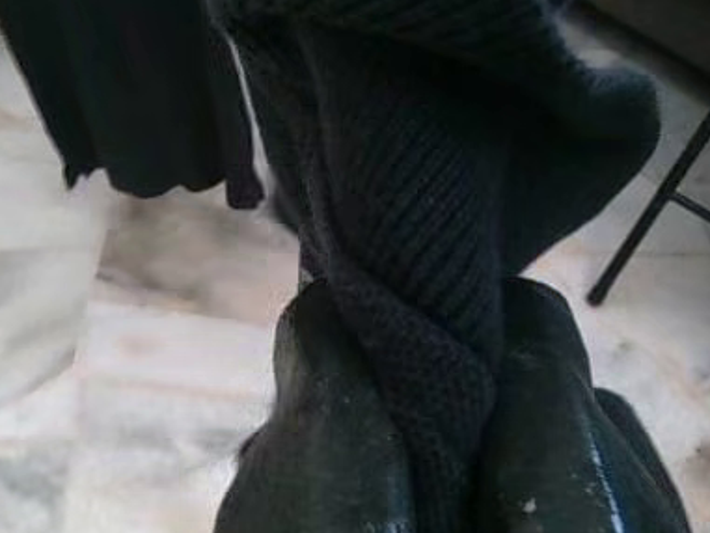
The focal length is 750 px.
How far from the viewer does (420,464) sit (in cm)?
6.1

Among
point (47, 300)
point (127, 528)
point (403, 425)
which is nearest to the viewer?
point (403, 425)

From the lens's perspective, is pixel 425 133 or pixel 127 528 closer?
pixel 425 133

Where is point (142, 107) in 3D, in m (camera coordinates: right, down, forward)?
(-0.261, -0.195, 0.923)

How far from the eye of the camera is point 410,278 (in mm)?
65

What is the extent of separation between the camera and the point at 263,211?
1160 mm

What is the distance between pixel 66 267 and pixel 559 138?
1105mm

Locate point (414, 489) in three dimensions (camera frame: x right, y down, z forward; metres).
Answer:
(0.005, 0.018, 0.060)

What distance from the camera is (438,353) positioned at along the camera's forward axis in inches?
2.48

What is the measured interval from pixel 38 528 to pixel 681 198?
0.899 m

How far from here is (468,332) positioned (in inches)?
2.56

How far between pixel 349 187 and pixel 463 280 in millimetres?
13

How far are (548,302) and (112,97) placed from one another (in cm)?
91.6

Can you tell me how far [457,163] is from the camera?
0.214 ft

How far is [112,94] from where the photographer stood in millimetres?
911

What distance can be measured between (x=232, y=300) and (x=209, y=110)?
10.45 inches

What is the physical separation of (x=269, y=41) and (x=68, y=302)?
105.8 cm

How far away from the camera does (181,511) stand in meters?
0.862

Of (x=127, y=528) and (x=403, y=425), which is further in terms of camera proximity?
(x=127, y=528)

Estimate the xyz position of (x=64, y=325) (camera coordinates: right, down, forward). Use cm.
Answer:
(-40.0, 8.2, 102.4)

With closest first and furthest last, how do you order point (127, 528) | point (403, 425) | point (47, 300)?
1. point (403, 425)
2. point (127, 528)
3. point (47, 300)

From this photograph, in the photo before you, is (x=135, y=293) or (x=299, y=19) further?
(x=135, y=293)

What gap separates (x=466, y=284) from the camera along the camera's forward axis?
6.5 centimetres
